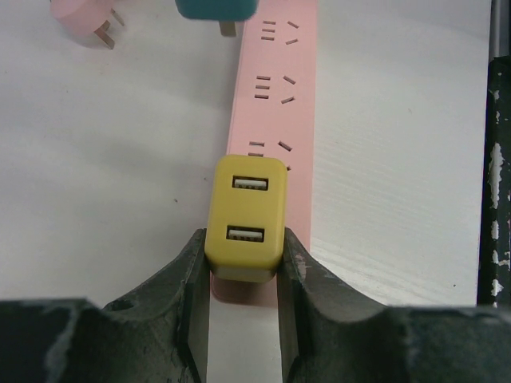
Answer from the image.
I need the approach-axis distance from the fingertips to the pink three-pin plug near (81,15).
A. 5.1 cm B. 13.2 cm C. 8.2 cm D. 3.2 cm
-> B. 13.2 cm
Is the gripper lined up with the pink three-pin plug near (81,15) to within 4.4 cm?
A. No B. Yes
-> A. No
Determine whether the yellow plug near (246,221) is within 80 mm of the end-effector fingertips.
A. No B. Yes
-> B. Yes
